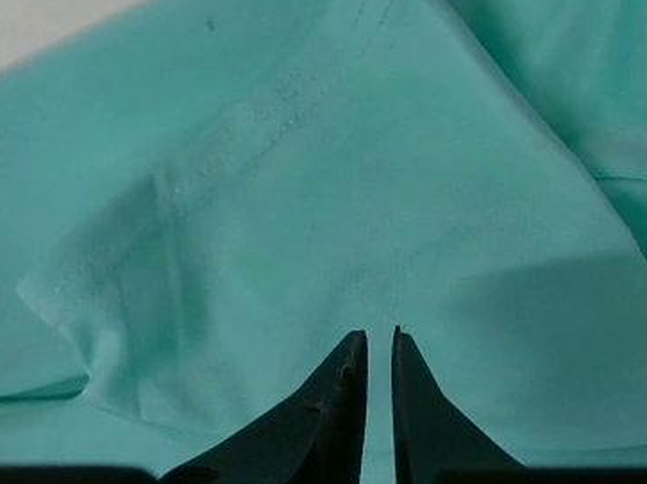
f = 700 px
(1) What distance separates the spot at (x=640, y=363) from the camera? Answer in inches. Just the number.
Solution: 6.2
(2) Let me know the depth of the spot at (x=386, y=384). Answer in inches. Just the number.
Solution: 7.6
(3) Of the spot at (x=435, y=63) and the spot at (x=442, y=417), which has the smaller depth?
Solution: spot at (x=442, y=417)
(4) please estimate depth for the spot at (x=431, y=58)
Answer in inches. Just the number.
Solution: 6.8
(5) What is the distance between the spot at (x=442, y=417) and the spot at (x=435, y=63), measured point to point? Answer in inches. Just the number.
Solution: 4.1
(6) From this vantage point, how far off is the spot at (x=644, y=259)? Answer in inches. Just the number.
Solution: 6.1
